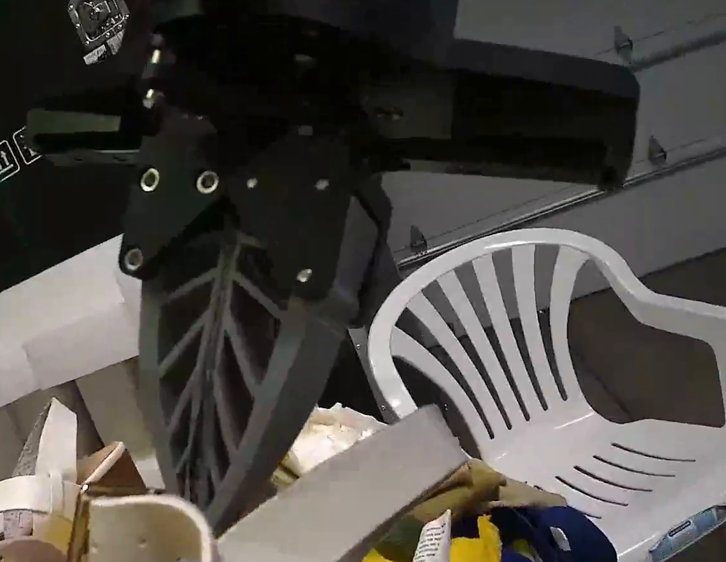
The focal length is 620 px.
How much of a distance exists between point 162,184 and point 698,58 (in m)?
3.389

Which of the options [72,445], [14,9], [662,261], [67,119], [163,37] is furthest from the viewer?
[662,261]

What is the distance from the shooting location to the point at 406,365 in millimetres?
1181

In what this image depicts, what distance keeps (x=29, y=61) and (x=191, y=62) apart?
1269 millimetres

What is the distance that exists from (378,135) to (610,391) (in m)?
2.353

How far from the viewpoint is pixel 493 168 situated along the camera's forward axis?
139mm

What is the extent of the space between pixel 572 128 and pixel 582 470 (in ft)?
3.658

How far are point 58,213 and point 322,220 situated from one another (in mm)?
1270

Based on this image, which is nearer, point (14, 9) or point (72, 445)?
point (72, 445)

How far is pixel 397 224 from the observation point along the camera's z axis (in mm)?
3276

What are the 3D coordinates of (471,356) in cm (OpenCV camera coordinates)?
(22.0, 14.5, 128.1)

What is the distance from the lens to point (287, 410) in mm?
129

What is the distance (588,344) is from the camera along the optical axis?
271.0 cm

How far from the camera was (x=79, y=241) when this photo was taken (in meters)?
1.236

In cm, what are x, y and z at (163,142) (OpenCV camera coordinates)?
(-4.4, -3.3, 14.1)

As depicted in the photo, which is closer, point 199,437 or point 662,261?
point 199,437

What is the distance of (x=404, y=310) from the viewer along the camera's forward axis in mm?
1222

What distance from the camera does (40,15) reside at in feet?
3.747

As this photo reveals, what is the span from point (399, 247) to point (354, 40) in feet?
10.510

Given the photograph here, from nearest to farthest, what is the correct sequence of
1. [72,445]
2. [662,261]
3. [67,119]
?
[67,119], [72,445], [662,261]

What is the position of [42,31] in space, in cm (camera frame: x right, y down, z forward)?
(-60.0, -50.7, 115.1)

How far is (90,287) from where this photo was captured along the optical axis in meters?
1.118
